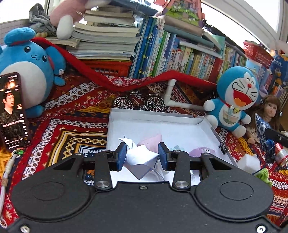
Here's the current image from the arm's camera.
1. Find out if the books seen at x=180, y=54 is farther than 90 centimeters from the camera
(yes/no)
No.
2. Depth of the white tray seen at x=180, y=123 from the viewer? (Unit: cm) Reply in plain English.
40.6 centimeters, roughly.
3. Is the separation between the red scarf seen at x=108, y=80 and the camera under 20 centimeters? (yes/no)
No.
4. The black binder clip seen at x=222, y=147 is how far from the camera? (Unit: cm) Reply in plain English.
Approximately 31.2 centimeters.
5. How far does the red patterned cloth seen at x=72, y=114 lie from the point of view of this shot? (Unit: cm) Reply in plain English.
34.0 centimeters.
